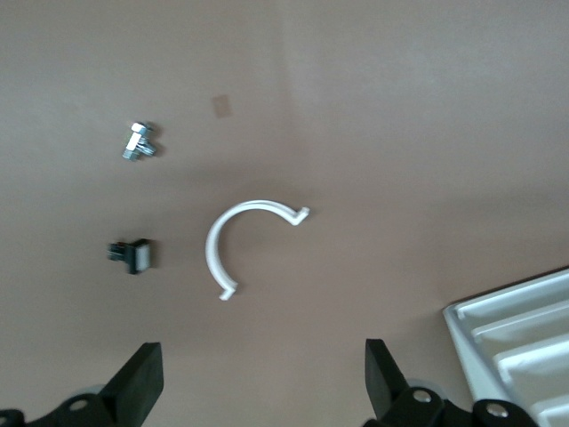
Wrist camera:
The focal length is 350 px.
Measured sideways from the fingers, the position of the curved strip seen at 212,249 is 10.6 cm left.
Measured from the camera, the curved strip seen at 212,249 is 53.7 cm away.
